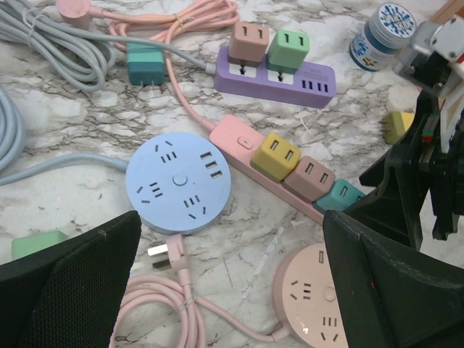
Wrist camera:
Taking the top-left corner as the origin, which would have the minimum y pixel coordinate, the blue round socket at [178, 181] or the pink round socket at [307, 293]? The blue round socket.
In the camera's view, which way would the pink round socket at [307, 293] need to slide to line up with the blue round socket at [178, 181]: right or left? Left.
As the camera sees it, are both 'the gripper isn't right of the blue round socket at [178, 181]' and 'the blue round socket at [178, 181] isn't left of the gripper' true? No.
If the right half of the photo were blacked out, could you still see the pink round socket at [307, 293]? No.
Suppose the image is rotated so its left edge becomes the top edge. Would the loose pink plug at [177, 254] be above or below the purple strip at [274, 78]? Above.
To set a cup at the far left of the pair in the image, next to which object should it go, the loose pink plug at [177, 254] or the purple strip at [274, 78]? The loose pink plug.
